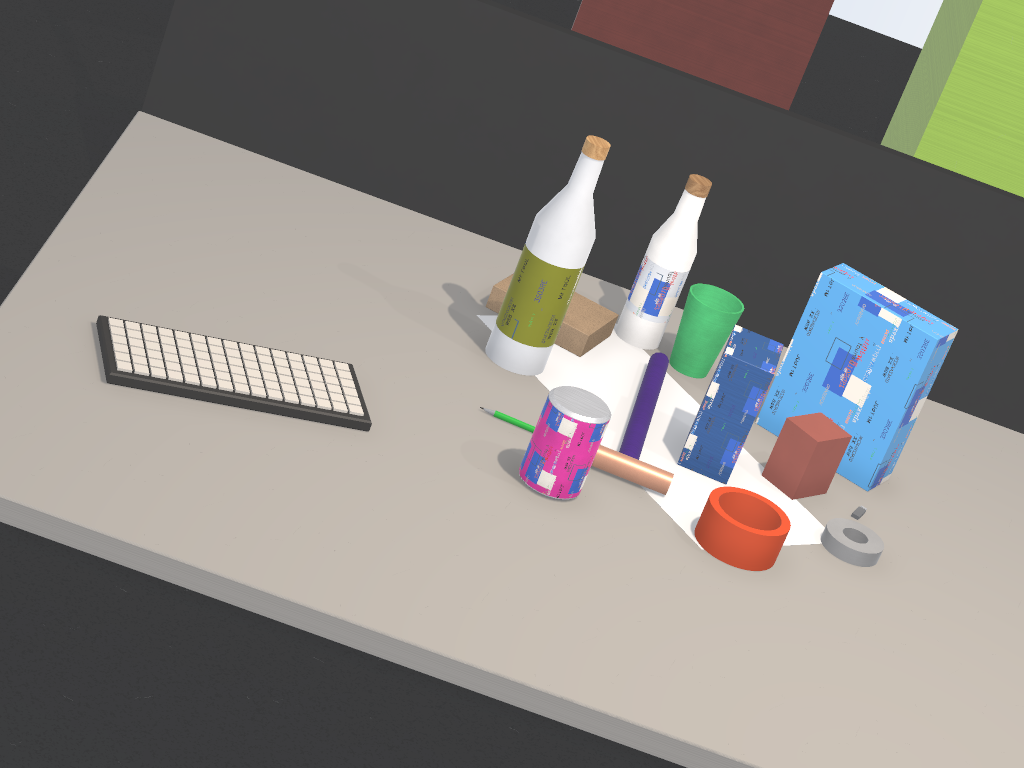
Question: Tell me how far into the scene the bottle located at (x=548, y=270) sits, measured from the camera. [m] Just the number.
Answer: 3.25

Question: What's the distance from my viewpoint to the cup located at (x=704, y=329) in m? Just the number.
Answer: 3.44

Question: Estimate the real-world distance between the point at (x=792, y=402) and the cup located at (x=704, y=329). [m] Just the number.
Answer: 0.15

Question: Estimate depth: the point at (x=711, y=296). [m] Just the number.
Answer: 3.49

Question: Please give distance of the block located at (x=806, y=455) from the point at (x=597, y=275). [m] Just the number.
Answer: 0.62

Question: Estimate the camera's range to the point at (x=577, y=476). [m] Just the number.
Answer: 3.06

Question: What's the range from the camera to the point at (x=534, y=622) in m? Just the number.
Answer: 2.82

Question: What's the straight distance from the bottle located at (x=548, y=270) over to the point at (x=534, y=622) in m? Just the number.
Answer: 0.57

